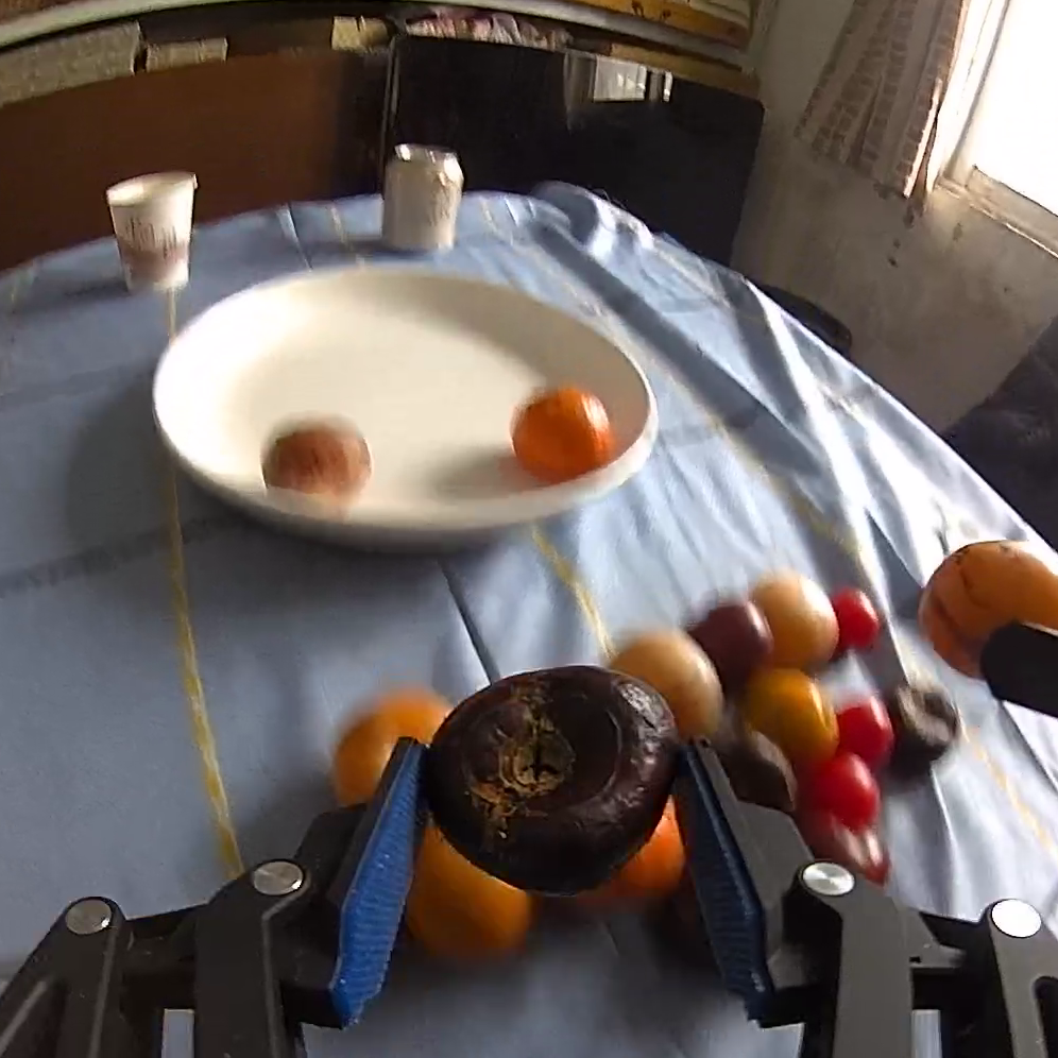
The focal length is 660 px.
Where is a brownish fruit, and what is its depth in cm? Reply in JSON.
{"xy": [550, 768], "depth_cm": 11.2}
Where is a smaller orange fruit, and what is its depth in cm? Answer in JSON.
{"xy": [562, 432], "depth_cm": 28.6}
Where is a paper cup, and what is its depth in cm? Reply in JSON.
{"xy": [149, 207], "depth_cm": 34.6}
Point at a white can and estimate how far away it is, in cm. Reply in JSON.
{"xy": [421, 184], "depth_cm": 45.3}
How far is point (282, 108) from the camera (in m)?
0.915
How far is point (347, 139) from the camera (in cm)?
102.4
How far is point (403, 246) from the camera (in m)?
0.496
